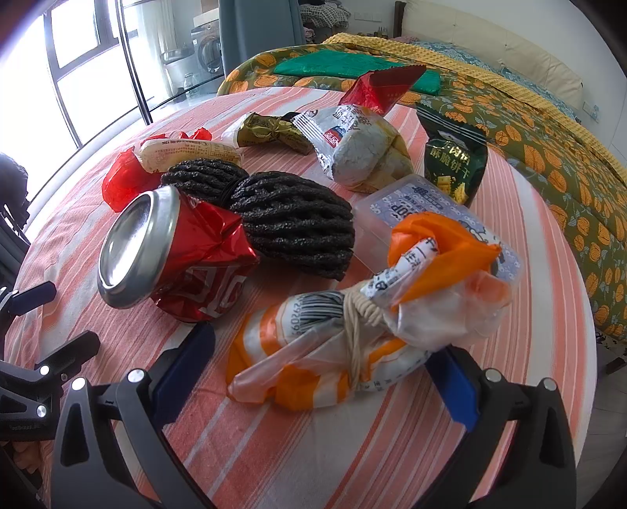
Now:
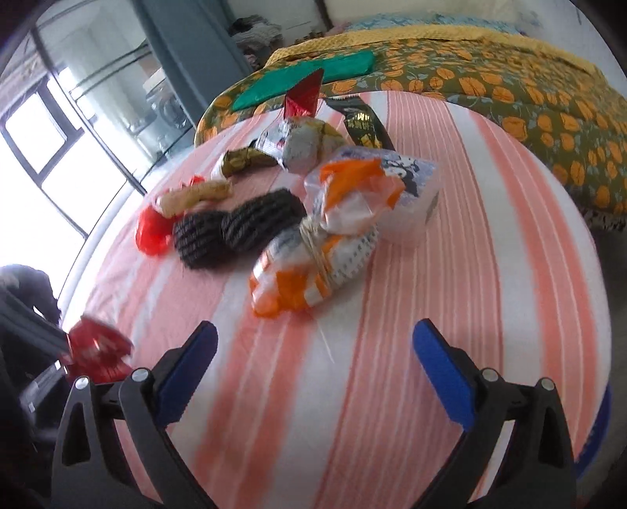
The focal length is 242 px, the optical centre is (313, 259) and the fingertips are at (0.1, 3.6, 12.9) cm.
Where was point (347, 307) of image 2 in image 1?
[357, 409]
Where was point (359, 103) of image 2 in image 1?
[474, 139]
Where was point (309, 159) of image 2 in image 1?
[363, 172]
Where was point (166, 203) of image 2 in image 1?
[151, 154]
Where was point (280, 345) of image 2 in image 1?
[253, 428]
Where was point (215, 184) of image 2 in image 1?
[222, 150]
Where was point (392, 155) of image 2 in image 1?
[476, 222]
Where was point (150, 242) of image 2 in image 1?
[117, 193]
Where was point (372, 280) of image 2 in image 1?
[397, 385]
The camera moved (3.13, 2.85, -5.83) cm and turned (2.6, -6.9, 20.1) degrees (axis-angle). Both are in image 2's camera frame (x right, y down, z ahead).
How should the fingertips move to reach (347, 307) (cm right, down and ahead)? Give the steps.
In image 1: (357, 409)
Lens distortion: too large to triangulate
Depth ≈ 14.0 cm
Right of the camera = (x - centre x) · depth / focal length = (347 - 313) · 14.0 / 242 = 2.0 cm
Down from the camera = (y - centre y) · depth / focal length = (307 - 259) · 14.0 / 242 = 2.8 cm
Offset = (right, down, depth) - fingertips = (2.0, 2.8, 14.0) - (0.1, 3.6, 12.9) = (1.9, -0.8, 1.1) cm
Would closing now pinch that exact spot? maybe
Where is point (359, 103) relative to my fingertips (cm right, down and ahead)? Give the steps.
In image 1: (474, 139)
Lens distortion: too large to triangulate
Depth ≈ 14.2 cm
Right of the camera ≈ 3.2 cm
Down from the camera ≈ -10.9 cm
Offset = (right, down, depth) - fingertips = (3.2, -10.9, 14.2) - (0.1, 3.6, 12.9) = (3.1, -14.5, 1.3) cm
Would closing now pinch that exact spot? no
